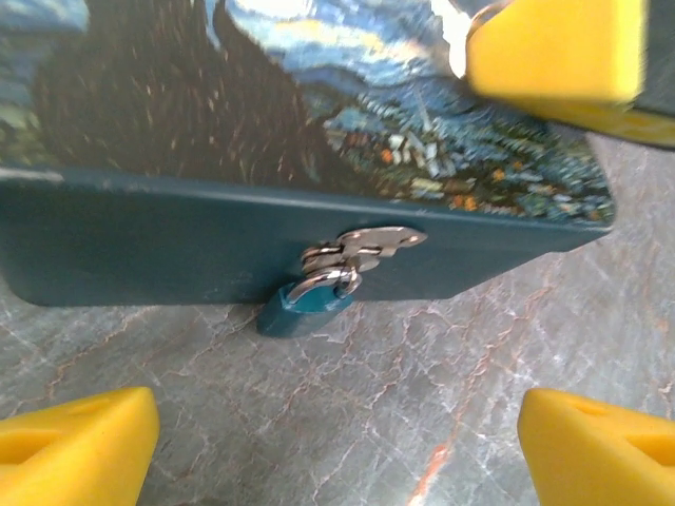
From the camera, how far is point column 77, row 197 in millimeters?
65 millimeters
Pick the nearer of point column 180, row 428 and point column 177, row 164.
point column 177, row 164
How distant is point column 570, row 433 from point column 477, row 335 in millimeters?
110 millimeters
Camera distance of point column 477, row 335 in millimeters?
184 millimeters
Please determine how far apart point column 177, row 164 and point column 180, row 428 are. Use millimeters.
85 millimeters
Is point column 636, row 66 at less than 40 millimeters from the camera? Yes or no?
no
